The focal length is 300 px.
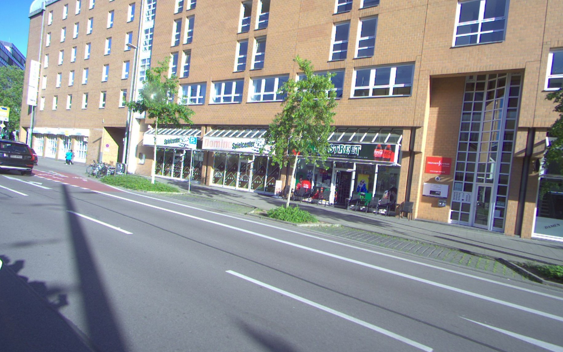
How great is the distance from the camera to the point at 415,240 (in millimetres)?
10599

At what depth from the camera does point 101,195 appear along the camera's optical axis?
13.3 meters

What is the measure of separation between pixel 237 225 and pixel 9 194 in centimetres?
751

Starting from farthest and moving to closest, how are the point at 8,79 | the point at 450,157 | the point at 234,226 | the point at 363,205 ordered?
the point at 8,79
the point at 363,205
the point at 450,157
the point at 234,226

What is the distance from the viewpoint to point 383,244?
32.3ft

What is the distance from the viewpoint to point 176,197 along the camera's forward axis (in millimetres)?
16166

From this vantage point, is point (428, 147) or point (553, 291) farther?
point (428, 147)

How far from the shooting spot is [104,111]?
32.7 metres

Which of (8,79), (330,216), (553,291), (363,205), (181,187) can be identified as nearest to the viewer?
(553,291)

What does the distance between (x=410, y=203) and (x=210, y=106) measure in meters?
16.1

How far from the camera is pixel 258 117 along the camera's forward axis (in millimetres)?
21273

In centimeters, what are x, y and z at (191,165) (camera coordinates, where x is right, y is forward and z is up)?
(-776, 2637, 89)

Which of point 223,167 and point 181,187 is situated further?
point 223,167

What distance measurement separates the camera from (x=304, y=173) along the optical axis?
20086mm

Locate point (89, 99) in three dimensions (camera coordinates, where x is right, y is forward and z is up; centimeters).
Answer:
(-2150, 3460, 818)

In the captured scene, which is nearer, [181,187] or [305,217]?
[305,217]

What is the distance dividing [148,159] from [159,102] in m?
12.8

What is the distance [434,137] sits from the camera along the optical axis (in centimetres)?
1627

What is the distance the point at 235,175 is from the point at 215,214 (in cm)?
1165

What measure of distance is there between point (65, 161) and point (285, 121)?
36094mm

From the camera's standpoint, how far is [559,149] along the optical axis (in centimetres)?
829

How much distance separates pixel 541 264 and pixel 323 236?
6381mm

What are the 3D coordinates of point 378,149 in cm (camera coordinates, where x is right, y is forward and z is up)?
(515, 1603, 132)
